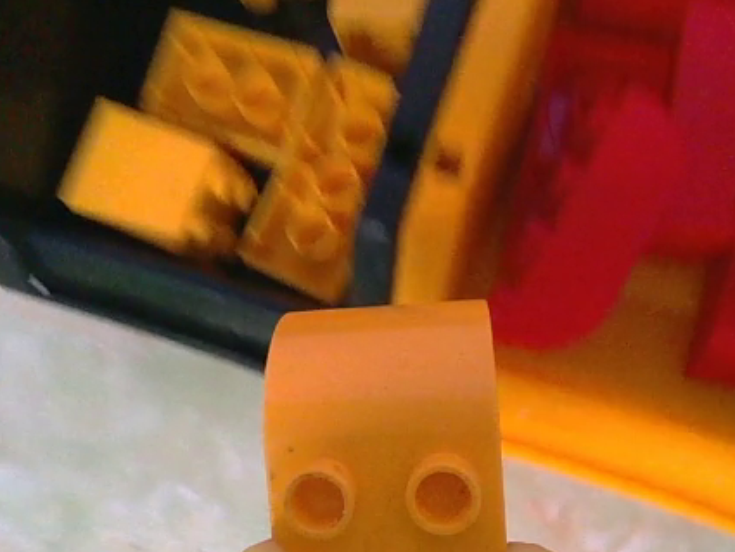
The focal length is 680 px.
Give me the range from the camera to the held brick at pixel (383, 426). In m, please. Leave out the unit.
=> 0.087
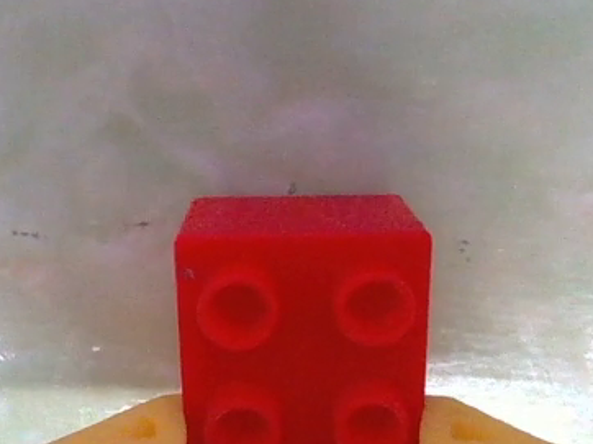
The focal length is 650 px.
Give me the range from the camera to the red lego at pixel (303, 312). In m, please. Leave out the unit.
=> 0.079
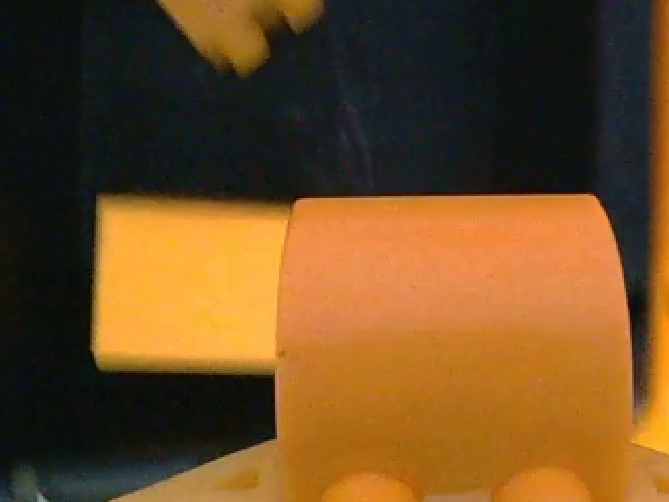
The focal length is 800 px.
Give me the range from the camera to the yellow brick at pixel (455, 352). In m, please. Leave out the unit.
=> 0.071
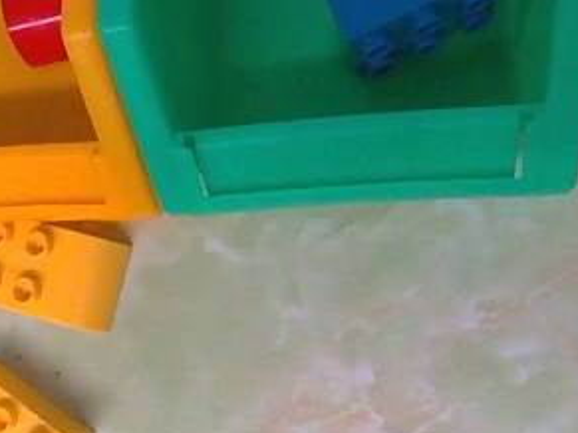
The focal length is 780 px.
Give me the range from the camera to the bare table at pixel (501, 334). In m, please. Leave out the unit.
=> 0.243
